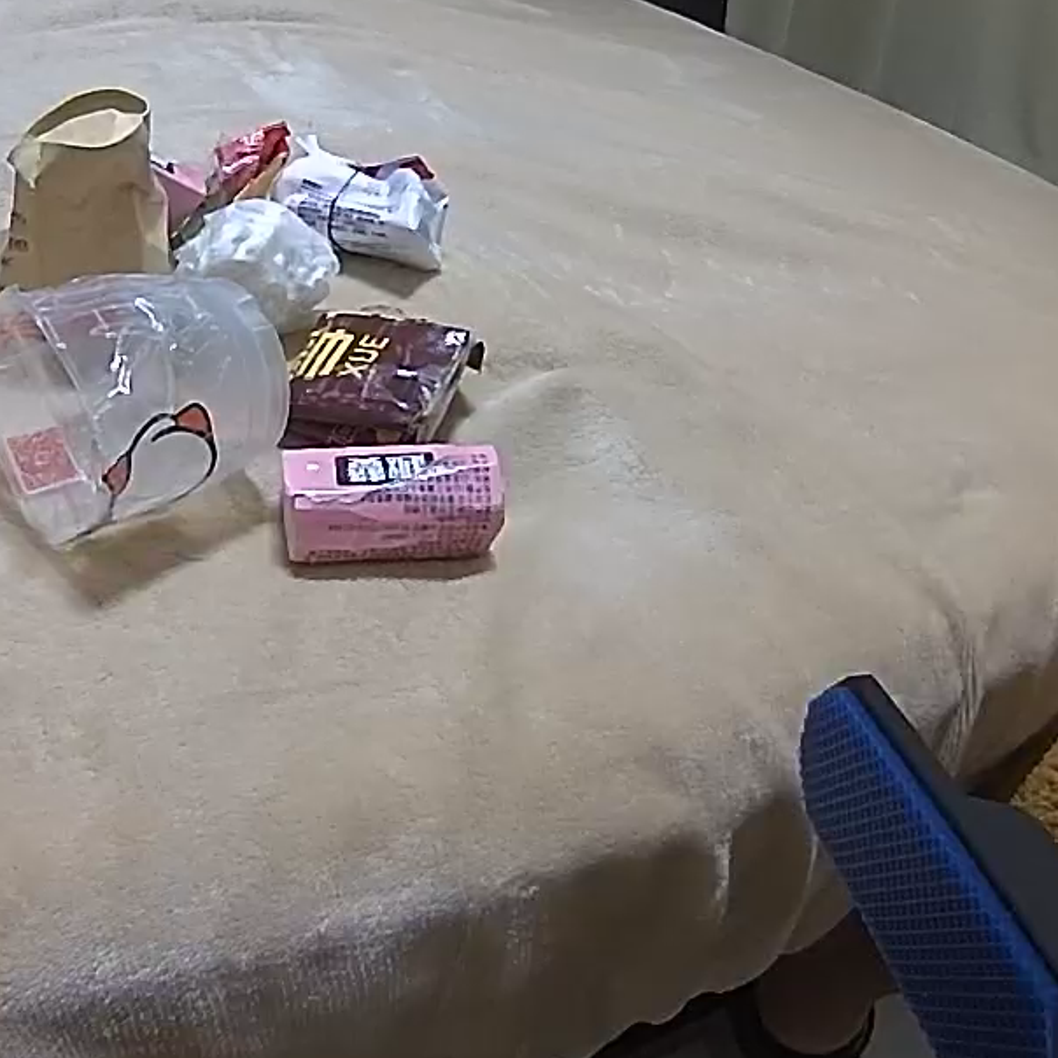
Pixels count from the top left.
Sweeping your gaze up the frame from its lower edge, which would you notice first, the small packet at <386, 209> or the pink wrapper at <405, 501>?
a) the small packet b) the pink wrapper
b)
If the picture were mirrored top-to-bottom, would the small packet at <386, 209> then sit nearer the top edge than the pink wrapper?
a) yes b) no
b)
